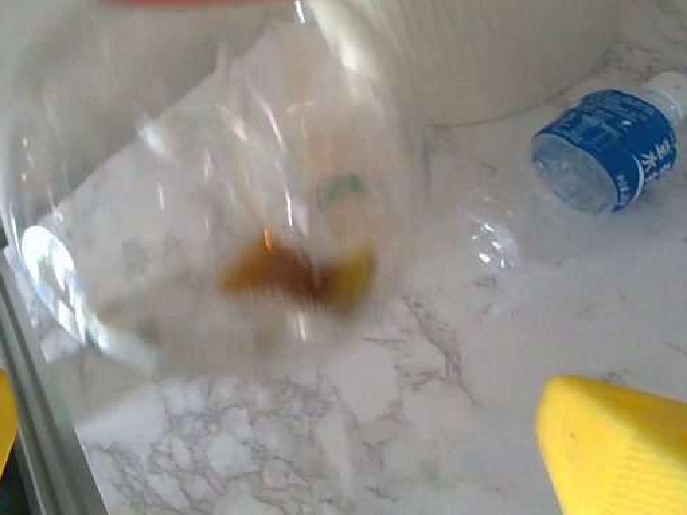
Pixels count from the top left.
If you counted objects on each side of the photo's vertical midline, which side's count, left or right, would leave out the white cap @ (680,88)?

left

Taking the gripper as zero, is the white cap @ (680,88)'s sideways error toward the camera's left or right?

right

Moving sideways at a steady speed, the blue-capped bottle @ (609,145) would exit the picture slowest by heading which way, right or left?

left

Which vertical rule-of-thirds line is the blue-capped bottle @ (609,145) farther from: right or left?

left

